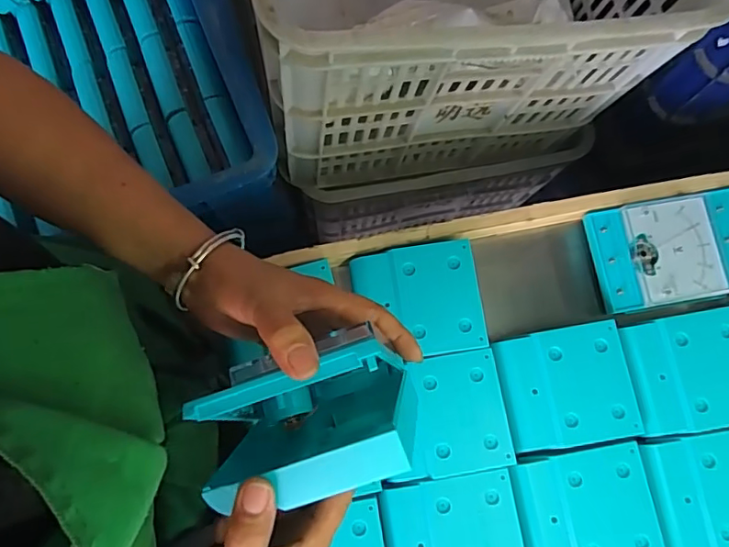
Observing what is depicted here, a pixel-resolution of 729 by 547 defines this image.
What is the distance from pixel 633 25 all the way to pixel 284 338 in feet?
1.287

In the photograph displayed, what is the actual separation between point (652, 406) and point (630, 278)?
0.116 m

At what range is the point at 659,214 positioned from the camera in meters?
0.506

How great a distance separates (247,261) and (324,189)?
379 millimetres

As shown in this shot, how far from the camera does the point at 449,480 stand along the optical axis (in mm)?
454

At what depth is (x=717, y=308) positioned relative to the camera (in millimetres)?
483

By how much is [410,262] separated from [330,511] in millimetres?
241

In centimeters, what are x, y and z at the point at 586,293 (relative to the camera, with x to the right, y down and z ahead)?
(21.7, 1.9, 51.9)

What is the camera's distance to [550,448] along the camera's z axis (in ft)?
1.507

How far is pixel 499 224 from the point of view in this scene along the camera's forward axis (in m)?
0.512

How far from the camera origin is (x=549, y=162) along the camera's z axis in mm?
733

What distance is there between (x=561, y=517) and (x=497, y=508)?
0.181 ft

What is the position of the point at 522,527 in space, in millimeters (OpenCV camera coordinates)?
(134, 215, 451)

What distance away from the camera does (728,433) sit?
0.459 m

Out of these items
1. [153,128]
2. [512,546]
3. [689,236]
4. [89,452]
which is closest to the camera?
[89,452]

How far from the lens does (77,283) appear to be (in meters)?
0.234

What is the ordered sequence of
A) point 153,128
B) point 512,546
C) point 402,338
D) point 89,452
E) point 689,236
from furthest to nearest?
point 153,128 > point 689,236 > point 512,546 > point 402,338 > point 89,452

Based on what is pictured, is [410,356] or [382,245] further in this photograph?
[382,245]

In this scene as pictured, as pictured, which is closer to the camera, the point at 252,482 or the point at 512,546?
the point at 252,482

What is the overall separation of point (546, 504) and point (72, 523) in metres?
0.403

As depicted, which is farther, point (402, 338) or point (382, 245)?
point (382, 245)

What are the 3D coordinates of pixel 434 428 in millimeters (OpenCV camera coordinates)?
(61, 135, 464)

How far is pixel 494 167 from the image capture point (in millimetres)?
723
